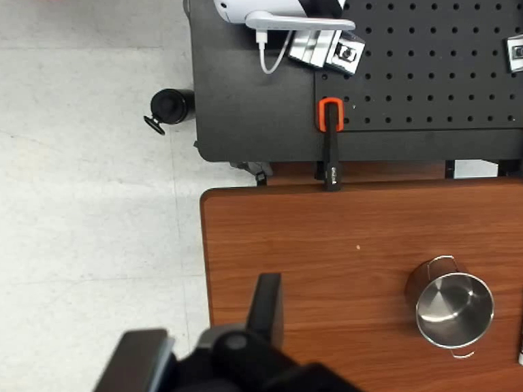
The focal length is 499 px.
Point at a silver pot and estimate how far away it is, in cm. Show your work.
Pixel: (455, 311)
Edge pixels: (414, 270), (480, 336)
Size in the image = sqrt((480 - 414)**2 + (336 - 270)**2) = 93 px
Physical size ~ 11.6 cm
Depth = focal length * physical size / size in the image = 499 * 11.6 / 93 = 62.2 cm
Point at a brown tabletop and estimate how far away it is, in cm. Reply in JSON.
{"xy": [319, 238], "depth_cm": 64.1}
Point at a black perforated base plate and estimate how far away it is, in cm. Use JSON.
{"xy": [428, 61], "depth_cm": 60.1}
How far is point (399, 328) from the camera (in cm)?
69.1
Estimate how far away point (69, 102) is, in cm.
127.4
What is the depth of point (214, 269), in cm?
63.5
